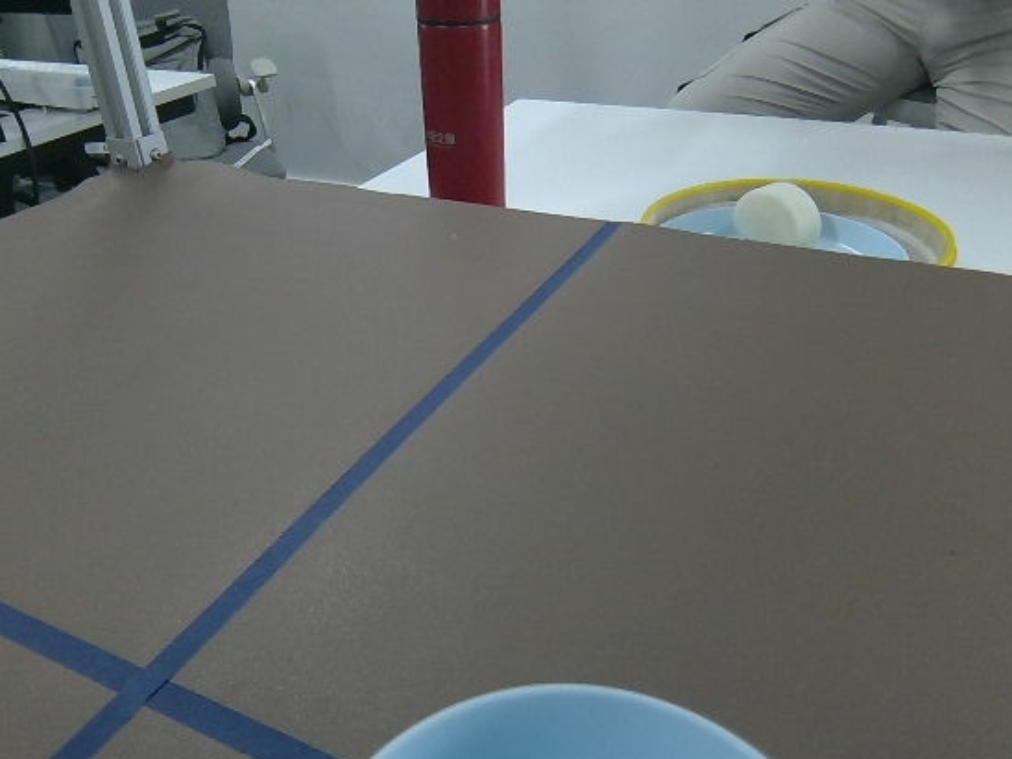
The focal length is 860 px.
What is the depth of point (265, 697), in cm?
25.0
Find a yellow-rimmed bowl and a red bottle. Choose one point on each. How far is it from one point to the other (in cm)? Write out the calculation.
Yellow-rimmed bowl: at (903, 216), depth ≈ 64.8 cm
Red bottle: at (462, 102), depth ≈ 64.6 cm
Gap in the image plane ≈ 34.5 cm
Depth gap = 64.8 - 64.6 = 0.2 cm
Straight-line distance = sqrt(gap in the image plane^2 + depth gap^2) = sqrt(34.5^2 + 0.2^2) = 34.5 cm
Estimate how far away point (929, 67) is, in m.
1.25
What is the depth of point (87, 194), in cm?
64.3
